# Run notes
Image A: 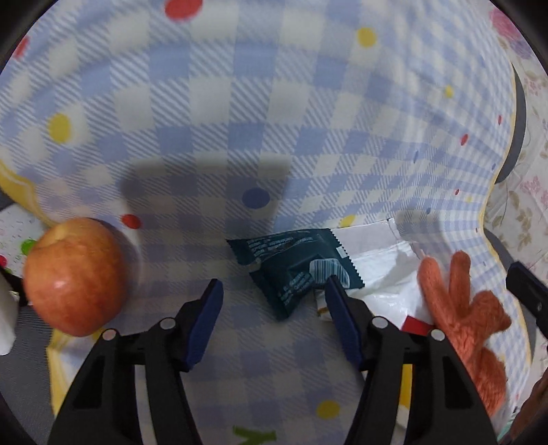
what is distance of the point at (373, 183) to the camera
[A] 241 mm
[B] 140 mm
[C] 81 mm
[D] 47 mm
B
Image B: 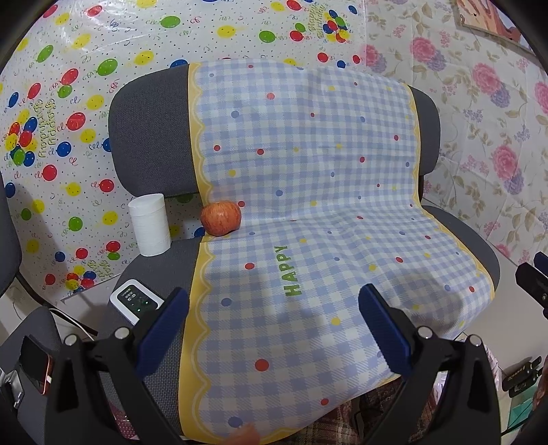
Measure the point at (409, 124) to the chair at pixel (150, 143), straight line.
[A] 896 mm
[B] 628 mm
B
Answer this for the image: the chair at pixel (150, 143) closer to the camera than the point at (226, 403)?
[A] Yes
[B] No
B
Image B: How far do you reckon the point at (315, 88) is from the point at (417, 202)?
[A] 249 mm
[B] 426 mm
B
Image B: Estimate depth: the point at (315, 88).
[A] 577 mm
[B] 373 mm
B
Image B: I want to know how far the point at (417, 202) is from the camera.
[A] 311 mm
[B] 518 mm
B
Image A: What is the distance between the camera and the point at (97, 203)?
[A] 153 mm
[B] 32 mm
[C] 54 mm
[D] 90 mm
D
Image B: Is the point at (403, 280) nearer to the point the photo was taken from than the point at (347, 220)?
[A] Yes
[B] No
A
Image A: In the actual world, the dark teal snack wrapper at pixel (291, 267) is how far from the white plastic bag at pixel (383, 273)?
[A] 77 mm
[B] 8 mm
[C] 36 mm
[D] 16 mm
A
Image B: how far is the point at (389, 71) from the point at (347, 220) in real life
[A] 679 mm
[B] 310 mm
A
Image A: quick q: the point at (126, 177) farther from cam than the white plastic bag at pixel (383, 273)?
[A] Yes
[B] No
B
